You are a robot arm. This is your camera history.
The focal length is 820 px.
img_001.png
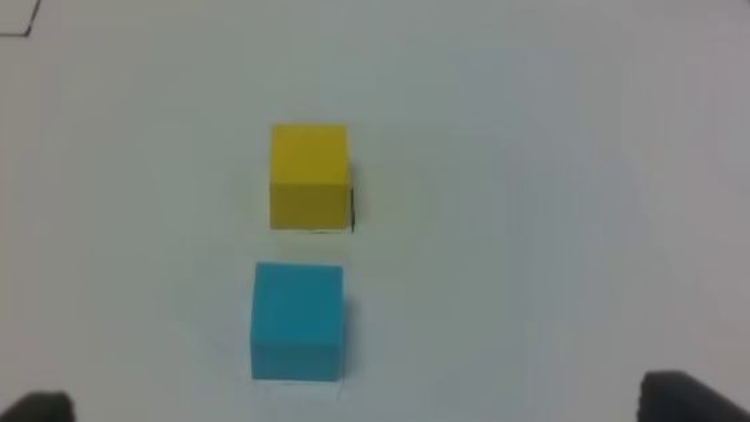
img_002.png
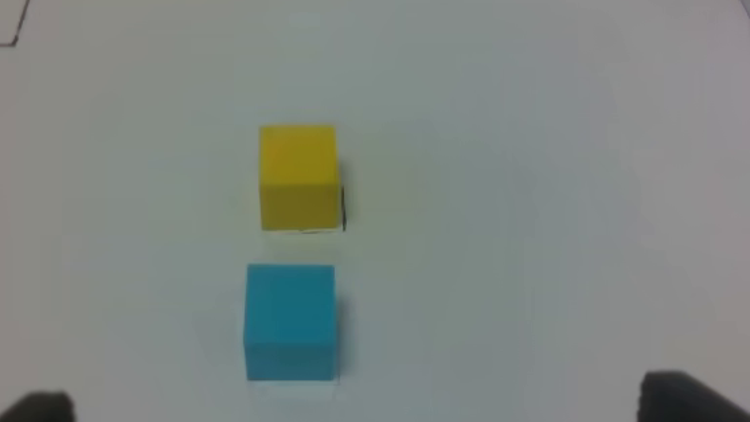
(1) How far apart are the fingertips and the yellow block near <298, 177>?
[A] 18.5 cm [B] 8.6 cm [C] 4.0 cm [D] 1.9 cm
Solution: [A] 18.5 cm
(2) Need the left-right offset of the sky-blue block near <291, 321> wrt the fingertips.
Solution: 0.9 cm to the left
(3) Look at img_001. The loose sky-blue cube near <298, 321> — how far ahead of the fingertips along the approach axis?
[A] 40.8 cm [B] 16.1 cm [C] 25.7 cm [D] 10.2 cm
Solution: [B] 16.1 cm
